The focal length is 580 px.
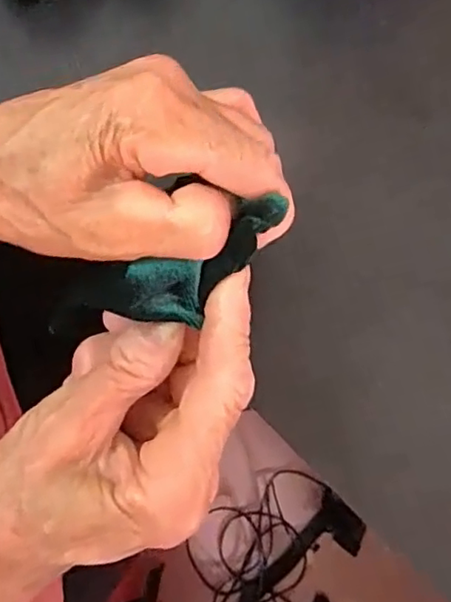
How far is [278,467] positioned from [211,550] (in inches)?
6.37

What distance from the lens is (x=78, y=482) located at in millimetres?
197

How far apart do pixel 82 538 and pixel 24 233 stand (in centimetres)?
9.9

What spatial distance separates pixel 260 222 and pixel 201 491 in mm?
89

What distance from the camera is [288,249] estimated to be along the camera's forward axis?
27.5 centimetres

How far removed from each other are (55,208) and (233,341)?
0.236 feet

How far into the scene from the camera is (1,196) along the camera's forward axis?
0.581ft

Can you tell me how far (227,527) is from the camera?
98.7cm

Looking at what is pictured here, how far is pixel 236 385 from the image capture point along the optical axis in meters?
0.20

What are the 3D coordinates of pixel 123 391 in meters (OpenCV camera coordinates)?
(-0.035, 0.028, 0.202)

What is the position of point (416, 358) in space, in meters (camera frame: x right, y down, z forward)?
(0.084, 0.022, 0.268)

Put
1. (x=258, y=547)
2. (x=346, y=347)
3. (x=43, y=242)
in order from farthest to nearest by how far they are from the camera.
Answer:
(x=258, y=547)
(x=346, y=347)
(x=43, y=242)

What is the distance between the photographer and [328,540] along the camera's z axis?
0.98 m

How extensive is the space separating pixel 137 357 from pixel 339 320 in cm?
10.9

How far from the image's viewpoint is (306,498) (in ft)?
3.25

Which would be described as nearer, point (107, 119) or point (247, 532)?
point (107, 119)

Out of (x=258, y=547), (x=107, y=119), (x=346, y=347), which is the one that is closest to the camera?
(x=107, y=119)

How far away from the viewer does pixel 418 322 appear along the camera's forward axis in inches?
10.77

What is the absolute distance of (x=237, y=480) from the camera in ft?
3.25

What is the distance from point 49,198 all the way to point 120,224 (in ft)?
0.08

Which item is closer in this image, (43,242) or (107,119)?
(107,119)

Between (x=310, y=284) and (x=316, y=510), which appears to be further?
(x=316, y=510)

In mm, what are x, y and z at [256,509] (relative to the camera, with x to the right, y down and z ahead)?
(46, 314, 993)
